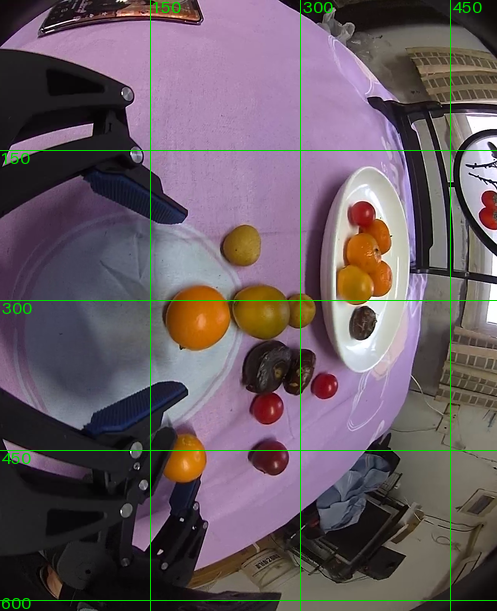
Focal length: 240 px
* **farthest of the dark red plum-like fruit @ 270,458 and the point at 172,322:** The dark red plum-like fruit @ 270,458
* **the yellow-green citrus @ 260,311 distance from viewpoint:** 15.1 centimetres
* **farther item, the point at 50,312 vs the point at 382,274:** The point at 382,274
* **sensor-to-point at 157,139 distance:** 11.8 centimetres
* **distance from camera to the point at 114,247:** 11.8 centimetres
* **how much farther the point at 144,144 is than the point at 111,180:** 5.2 centimetres
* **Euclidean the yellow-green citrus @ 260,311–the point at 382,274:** 17.7 centimetres
